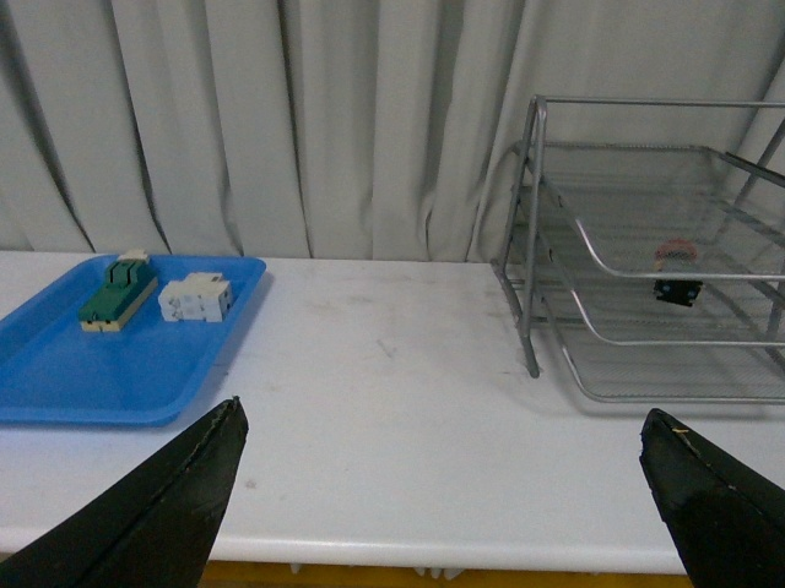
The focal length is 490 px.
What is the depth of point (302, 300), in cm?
65.4
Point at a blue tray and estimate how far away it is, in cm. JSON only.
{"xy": [120, 364], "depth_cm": 52.7}
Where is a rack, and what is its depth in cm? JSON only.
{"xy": [688, 238], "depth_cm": 69.5}
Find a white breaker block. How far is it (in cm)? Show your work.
Pixel: (202, 297)
Edge pixels: (158, 297), (232, 297)
Size in pixels = 232 - 158 = 74 px
Real size: about 8.5 cm
Distance from the camera = focal length * real size / size in pixels = 490 * 8.5 / 74 = 56.3 cm
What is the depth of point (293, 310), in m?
0.632
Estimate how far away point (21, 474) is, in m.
0.403
